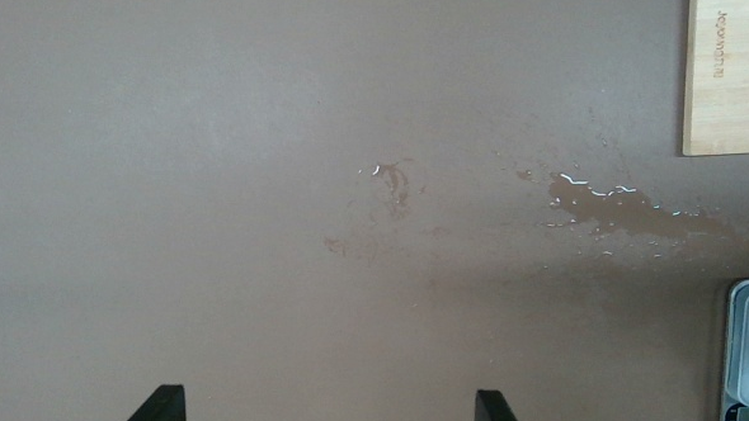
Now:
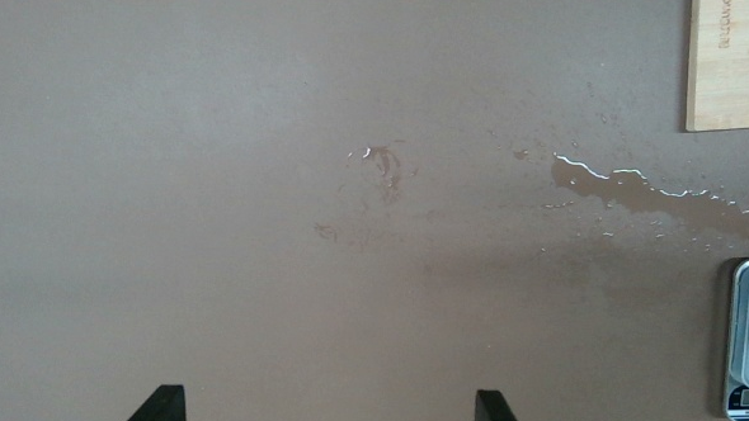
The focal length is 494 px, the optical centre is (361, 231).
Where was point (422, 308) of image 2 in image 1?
[426, 322]
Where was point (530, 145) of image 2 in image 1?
[533, 165]
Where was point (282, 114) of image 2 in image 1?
[295, 132]
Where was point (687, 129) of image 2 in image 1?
[683, 154]
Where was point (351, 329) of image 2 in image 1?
[356, 341]
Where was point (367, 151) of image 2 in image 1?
[376, 168]
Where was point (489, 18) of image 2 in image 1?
[495, 44]
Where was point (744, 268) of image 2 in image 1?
[739, 288]
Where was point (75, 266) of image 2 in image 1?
[89, 275]
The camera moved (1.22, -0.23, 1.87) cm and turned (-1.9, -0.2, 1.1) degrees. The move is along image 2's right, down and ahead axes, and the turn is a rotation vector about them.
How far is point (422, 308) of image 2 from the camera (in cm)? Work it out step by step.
Match in image 1: (426, 322)
Lens distortion: small
Without the rotation = (426, 322) rotated by (1.9, 0.2, -1.1) degrees = (429, 304)
Shift in x = 429 − 422 = 7 px, too small to triangulate
Depth by eye ≈ 59.6 cm
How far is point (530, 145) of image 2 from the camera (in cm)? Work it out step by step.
Match in image 1: (533, 165)
Lens distortion: small
Without the rotation = (533, 165) rotated by (1.9, 0.2, -1.1) degrees = (534, 145)
Shift in x = 534 − 530 = 4 px, too small to triangulate
Depth by eye ≈ 55.4 cm
